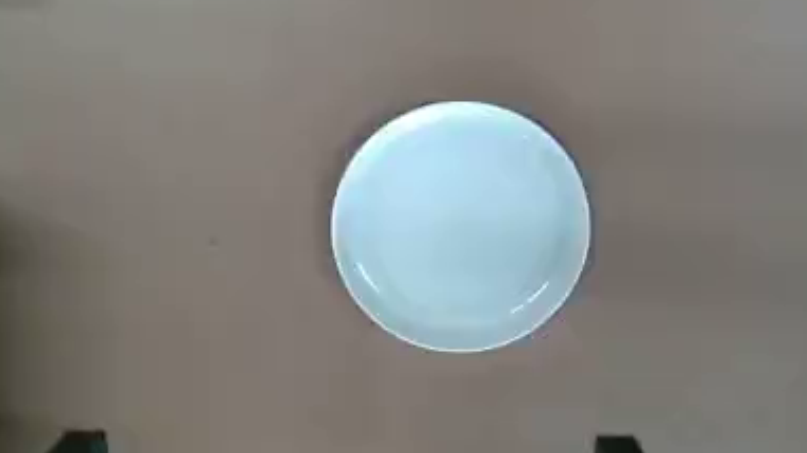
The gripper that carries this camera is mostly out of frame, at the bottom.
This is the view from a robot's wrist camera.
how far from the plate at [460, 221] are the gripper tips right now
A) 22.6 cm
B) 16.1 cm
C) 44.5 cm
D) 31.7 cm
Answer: C) 44.5 cm
